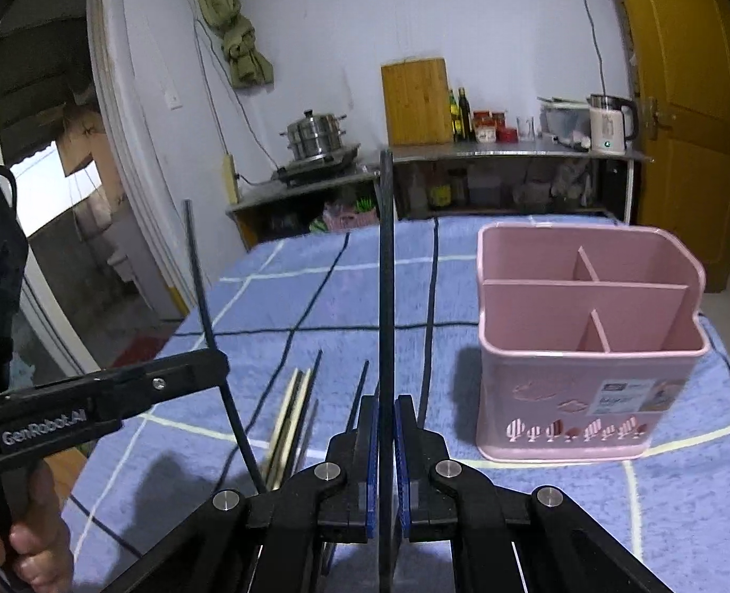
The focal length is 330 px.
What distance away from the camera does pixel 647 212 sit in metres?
0.992

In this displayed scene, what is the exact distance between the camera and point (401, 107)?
4.491ft

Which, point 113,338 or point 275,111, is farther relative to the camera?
point 113,338

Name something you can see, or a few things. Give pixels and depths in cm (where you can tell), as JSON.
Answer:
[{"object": "blue checked tabletop", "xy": [676, 499]}, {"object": "pink utensil holder", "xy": [591, 361], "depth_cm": 13.1}]

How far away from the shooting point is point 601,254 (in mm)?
184

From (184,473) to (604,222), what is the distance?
69.4cm

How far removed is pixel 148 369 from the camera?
0.359ft

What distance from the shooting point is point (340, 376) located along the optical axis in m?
0.312

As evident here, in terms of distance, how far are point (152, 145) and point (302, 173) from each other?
0.648 m

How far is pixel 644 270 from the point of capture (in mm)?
173

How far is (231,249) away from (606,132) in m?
1.640

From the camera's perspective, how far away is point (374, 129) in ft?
4.920

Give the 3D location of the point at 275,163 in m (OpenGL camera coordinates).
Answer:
(-0.507, 0.759, -1.699)

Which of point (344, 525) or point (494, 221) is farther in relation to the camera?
point (494, 221)

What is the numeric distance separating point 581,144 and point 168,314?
2.412m

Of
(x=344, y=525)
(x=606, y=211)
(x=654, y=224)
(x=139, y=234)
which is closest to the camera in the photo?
(x=344, y=525)

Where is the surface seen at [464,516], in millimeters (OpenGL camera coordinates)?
(21, -47, -56)

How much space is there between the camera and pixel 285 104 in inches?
59.04
